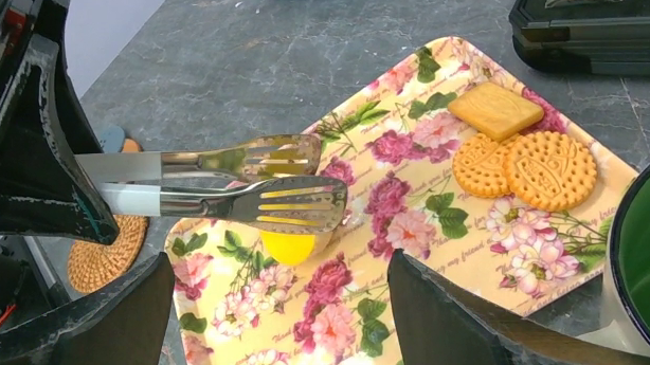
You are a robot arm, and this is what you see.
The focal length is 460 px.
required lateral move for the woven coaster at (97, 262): left
